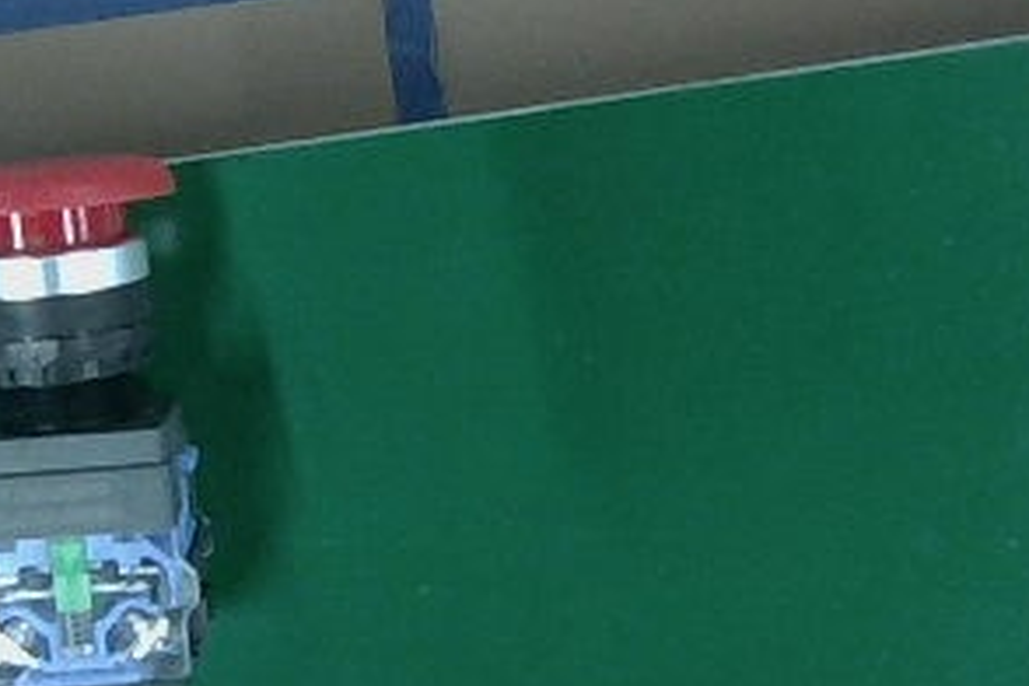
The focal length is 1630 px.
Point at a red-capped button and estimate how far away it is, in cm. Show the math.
Location: (43, 208)
Edges: (35, 164), (44, 254)
Size in the image = √((44 - 35)² + (254 - 164)²) = 90 px
True size ≈ 1.4 cm
Distance from the camera = focal length × true size / size in the image = 1630 × 1.4 / 90 = 25.4 cm
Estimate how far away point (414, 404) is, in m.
0.26
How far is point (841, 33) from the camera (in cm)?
32.7
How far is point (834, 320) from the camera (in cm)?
26.0
